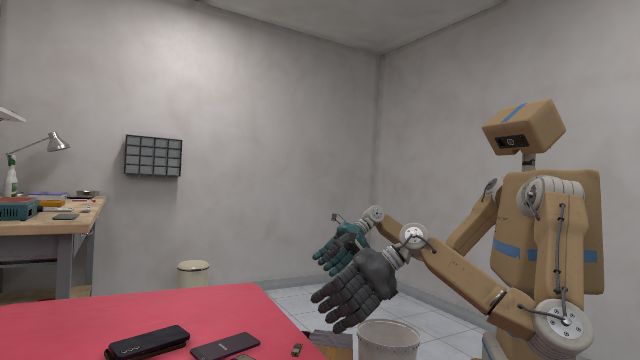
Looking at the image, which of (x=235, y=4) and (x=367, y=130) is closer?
(x=235, y=4)

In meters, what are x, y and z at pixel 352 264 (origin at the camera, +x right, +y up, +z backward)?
(0.077, -0.201, -0.807)

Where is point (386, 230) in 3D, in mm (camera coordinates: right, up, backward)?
(257, -195, -1308)

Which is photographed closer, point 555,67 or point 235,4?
point 555,67

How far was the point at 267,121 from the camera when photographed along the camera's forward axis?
129.26 inches

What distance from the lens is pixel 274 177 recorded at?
3337mm

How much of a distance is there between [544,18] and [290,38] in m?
2.141

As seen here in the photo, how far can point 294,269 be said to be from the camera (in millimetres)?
3479

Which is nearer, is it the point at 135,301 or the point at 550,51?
the point at 135,301

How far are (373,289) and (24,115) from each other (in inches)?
110.30

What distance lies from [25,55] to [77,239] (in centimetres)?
174.1

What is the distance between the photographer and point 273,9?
300.3 cm

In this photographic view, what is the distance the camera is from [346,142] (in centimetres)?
375.5

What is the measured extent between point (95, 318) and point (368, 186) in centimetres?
322.4

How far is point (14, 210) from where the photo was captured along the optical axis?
50.32 inches

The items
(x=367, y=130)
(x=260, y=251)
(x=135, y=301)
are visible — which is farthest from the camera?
(x=367, y=130)

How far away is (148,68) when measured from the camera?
2.756m

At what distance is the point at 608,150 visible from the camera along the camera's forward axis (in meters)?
2.054

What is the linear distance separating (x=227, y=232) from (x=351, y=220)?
4.582 ft

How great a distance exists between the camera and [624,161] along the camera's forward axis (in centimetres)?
198.6

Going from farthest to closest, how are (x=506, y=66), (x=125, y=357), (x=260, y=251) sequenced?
1. (x=260, y=251)
2. (x=506, y=66)
3. (x=125, y=357)

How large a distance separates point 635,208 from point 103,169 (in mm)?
3554

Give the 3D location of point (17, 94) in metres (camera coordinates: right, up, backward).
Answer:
(-2.104, 0.595, -2.355)
